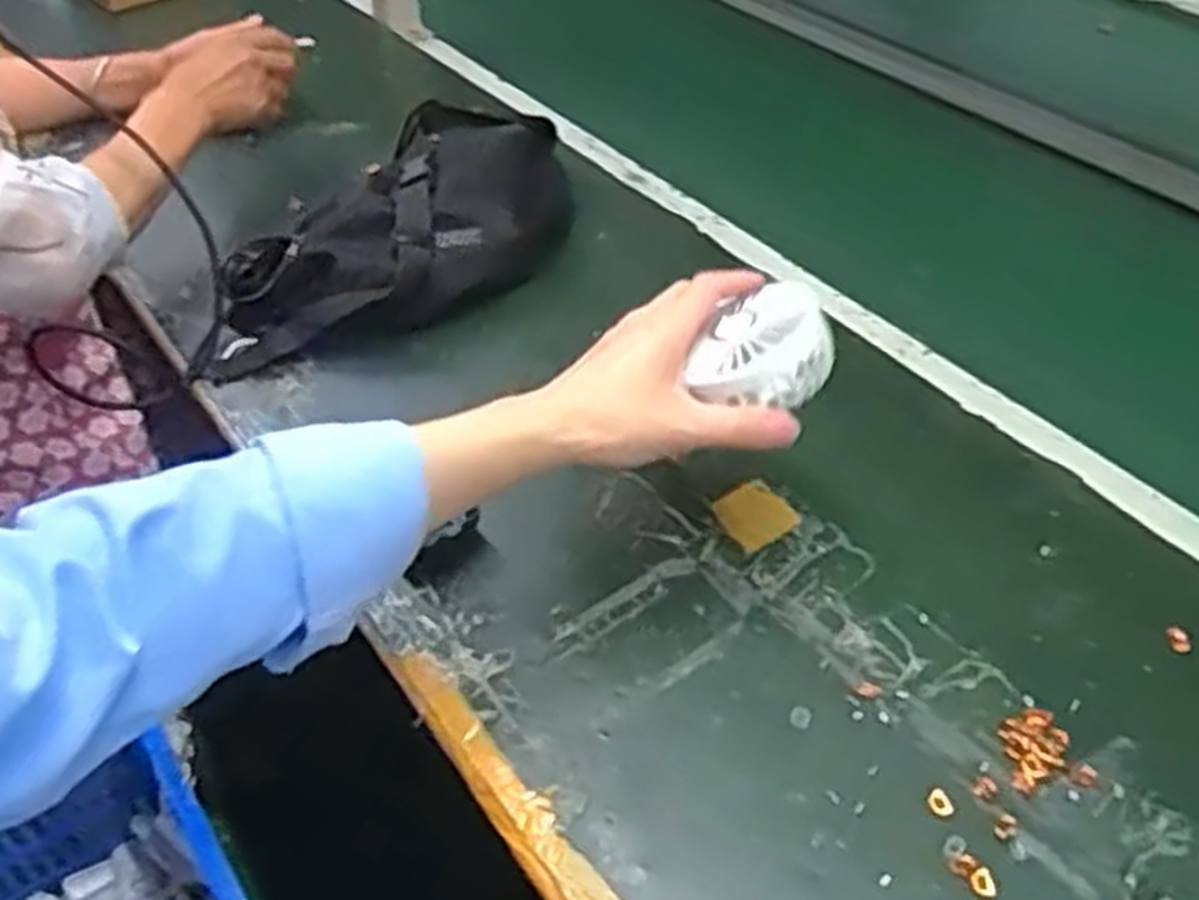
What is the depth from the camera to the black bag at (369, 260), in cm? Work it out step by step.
Edges: (207, 367), (572, 195)
Actual size across the line of sight ≈ 31.2 cm
Size in pixels = √((572 − 207)² + (367 − 195)²) = 403 px
Focal length ≈ 1110 px
Depth = focal length × actual size / size in pixels = 1110 × 31.2 / 403 = 85.9 cm
